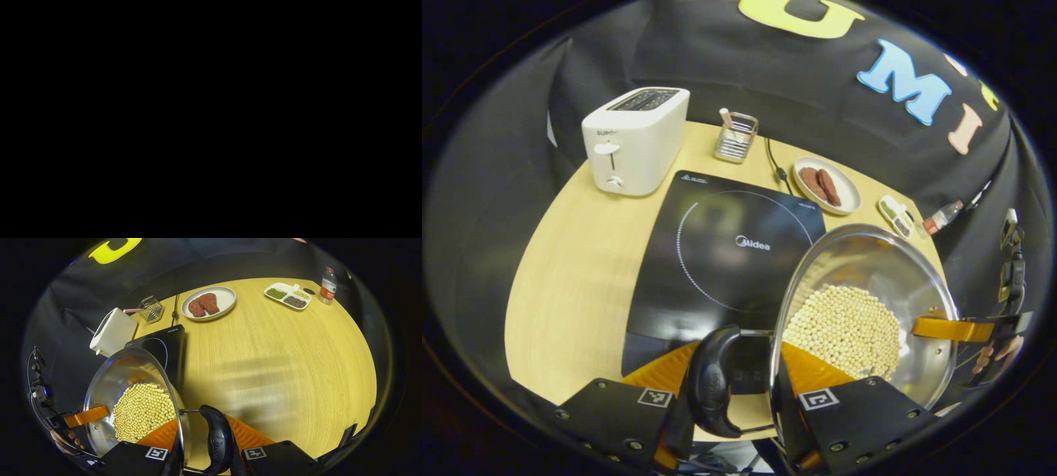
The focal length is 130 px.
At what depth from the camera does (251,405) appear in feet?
0.752

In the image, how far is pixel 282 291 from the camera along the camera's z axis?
0.352 m

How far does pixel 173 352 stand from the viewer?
0.956ft

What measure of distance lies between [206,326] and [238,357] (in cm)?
15.7

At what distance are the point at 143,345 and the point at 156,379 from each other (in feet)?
0.698

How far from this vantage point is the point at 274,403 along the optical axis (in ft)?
0.710

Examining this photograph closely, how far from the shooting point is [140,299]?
1.813ft

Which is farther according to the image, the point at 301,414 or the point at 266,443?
the point at 301,414

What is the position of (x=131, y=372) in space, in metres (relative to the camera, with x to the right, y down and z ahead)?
(-0.146, 0.030, 0.192)

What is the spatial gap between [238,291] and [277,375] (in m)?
0.398

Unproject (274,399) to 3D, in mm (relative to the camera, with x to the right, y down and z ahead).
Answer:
(133, 98, 220)

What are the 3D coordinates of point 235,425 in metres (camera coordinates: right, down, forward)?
(0.026, 0.077, 0.105)

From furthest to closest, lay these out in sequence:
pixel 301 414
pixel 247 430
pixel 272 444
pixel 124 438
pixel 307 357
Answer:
1. pixel 307 357
2. pixel 301 414
3. pixel 124 438
4. pixel 247 430
5. pixel 272 444

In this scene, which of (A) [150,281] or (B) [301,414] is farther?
(A) [150,281]

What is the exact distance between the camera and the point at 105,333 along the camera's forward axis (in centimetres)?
32.9

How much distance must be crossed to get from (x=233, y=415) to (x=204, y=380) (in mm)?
115

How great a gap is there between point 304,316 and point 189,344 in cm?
38.4

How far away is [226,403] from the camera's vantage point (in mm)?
249

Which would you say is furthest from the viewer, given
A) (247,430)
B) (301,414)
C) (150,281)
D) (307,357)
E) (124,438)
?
(150,281)

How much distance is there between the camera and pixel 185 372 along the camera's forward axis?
318mm

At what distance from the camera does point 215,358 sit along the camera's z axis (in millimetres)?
314

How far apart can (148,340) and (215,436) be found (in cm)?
35.0

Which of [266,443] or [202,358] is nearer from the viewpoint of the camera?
[266,443]
